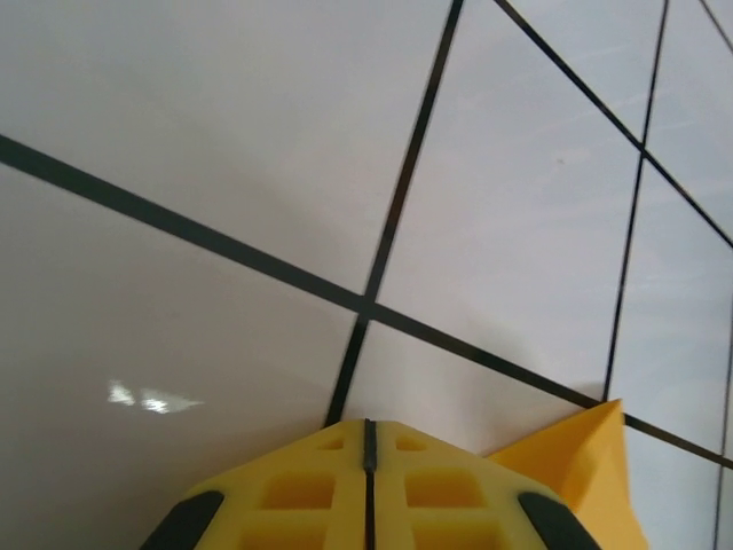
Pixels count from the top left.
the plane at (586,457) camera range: 12 cm
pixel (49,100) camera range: 7 cm
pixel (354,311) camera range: 10 cm
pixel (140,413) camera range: 7 cm
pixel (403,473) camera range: 7 cm
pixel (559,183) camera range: 14 cm
